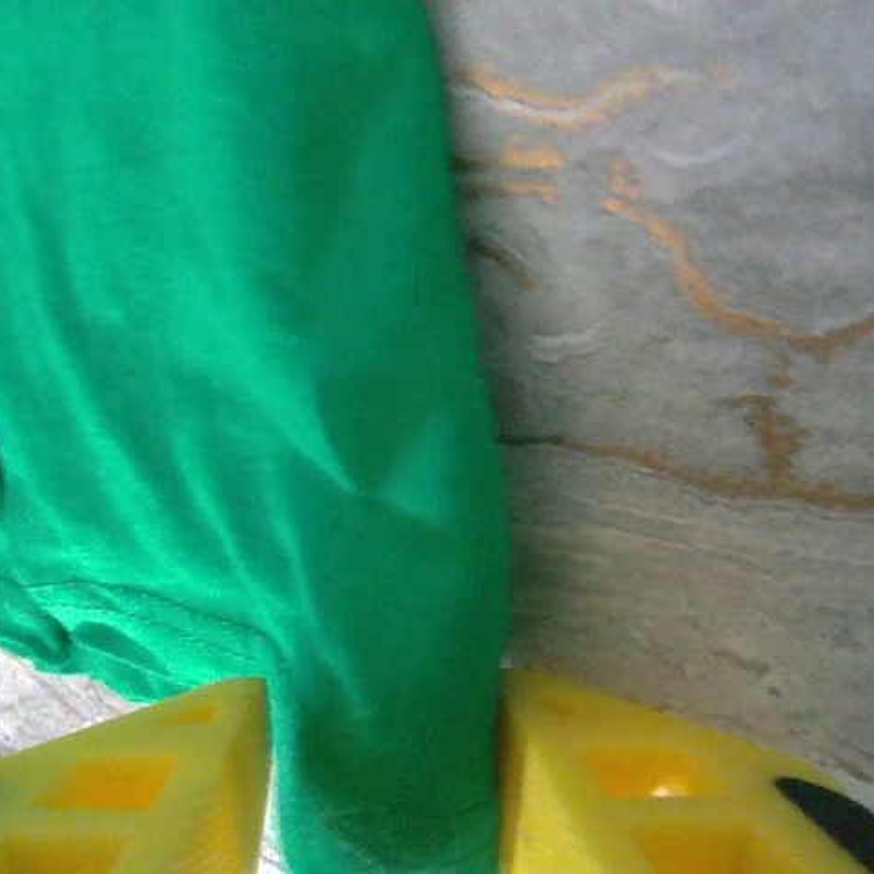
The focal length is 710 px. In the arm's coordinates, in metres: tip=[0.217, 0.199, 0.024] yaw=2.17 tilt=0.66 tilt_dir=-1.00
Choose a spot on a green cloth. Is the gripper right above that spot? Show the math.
Green cloth: at (132, 328)
Where the gripper would land: (378, 707)
Gap right in the image ≈ -0.049 m
Gap up in the image ≈ 0.042 m
Image right, in the arm's axes = (cos(yaw), sin(yaw)) = (cos(2.17), sin(2.17)) = (-0.564, 0.826)
Image up, in the arm's axes = (-sin(yaw), cos(yaw)) = (-0.826, -0.564)
Move = gap right * image right + gap up * image up = -0.049 * (-0.564, 0.826) + 0.042 * (-0.826, -0.564) = (-0.007, -0.064) m
Target = tip + move = (0.217, 0.199) + (-0.007, -0.064) = (0.210, 0.135) m
Distance to move = sqrt((-0.007)^2 + (-0.064)^2) = 0.064 m
Lined up (within 0.02 m)? 0.064 >= 0.02, so no
